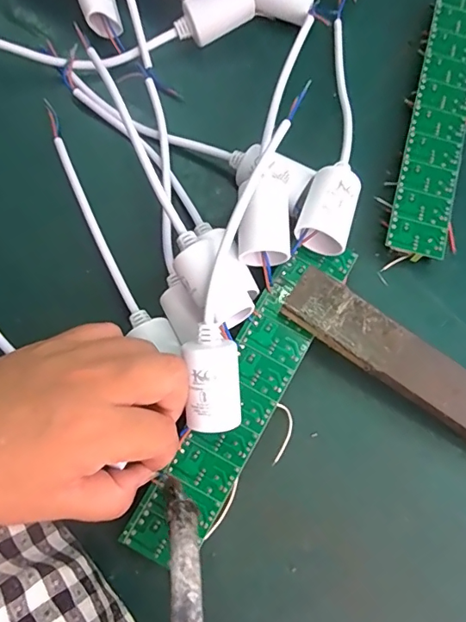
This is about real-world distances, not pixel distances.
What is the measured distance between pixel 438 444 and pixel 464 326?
75 millimetres

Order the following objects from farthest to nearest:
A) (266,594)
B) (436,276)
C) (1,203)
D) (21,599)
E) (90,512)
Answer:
(1,203) > (436,276) > (266,594) > (90,512) > (21,599)

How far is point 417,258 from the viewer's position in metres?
0.295

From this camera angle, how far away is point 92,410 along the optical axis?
0.201 metres

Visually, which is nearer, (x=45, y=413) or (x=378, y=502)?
(x=45, y=413)

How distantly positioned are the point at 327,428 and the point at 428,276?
4.57 inches

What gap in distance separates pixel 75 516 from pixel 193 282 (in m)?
0.124

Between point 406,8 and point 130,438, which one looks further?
point 406,8

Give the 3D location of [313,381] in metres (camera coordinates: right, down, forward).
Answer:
(0.047, 0.041, 0.276)

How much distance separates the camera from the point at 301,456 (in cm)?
26.9

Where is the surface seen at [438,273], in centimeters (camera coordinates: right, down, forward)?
(13.0, -2.3, 29.9)

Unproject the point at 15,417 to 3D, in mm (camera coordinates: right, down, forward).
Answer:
(-88, 44, 197)

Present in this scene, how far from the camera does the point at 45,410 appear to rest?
198 millimetres

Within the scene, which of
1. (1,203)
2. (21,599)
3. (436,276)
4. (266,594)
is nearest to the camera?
(21,599)

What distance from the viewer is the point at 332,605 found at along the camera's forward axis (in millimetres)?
246

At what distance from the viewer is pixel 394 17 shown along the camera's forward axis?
1.170ft

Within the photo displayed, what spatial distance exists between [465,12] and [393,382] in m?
0.262

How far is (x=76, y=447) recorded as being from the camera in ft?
0.645

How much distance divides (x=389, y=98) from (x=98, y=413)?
280 millimetres

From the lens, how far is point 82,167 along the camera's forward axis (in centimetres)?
33.0

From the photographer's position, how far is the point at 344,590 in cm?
24.8

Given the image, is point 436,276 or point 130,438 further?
point 436,276

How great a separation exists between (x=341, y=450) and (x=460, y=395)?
73mm
